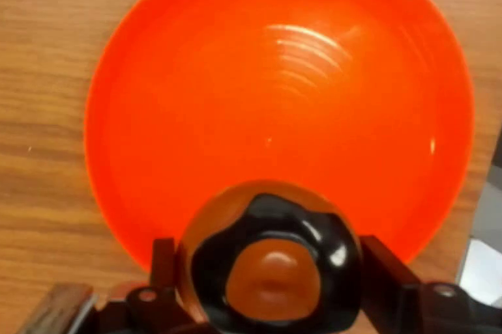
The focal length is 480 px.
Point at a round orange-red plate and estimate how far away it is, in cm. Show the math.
Position in the image: (289, 80)
Edges: (85, 122), (472, 122)
Apparent size = 472 - 85 = 387 px
Physical size: about 18.4 cm
Distance from the camera = focal length * physical size / apparent size = 480 * 18.4 / 387 = 22.8 cm
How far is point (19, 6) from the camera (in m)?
0.236
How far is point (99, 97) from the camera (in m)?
0.232
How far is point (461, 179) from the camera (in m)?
0.230
